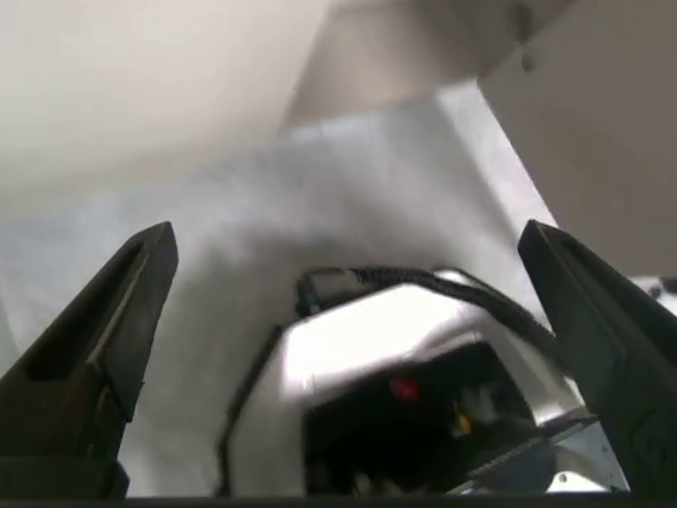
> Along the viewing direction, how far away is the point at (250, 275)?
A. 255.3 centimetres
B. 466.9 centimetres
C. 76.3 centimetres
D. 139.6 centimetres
C. 76.3 centimetres
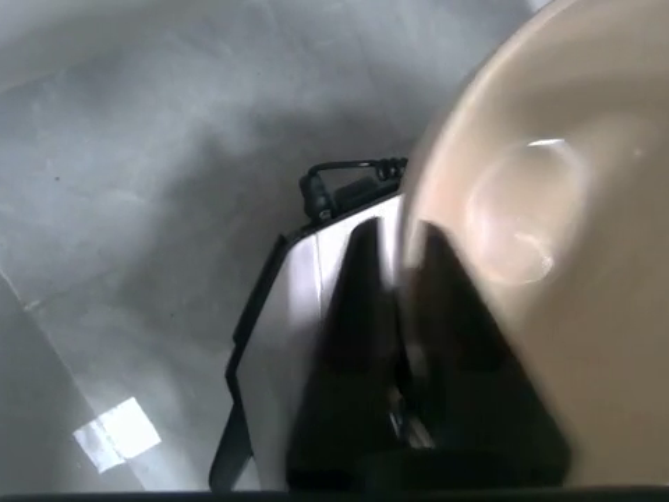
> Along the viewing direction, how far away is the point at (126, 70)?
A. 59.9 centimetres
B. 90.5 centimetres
A. 59.9 centimetres
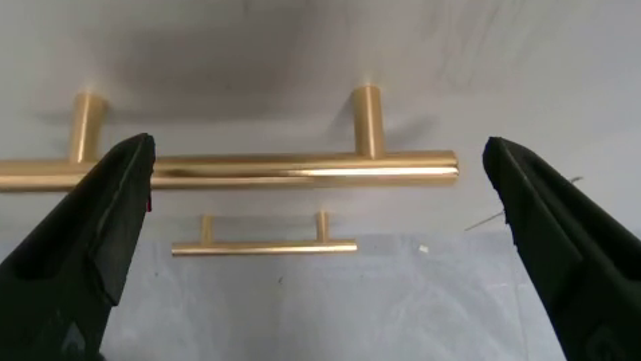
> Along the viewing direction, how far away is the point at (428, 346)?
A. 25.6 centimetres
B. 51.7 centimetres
B. 51.7 centimetres
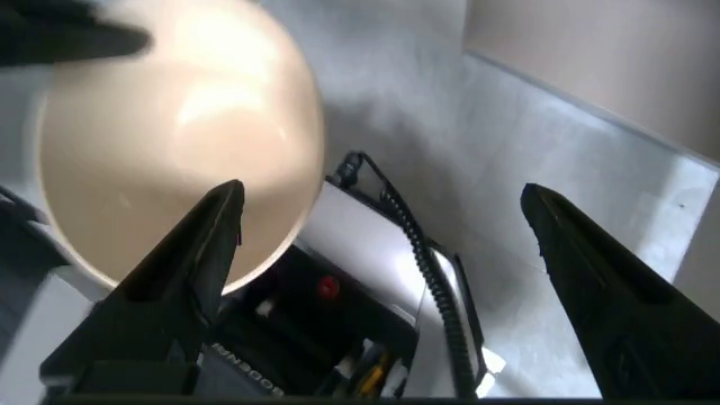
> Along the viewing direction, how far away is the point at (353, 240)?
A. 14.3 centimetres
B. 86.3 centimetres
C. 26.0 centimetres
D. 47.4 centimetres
D. 47.4 centimetres
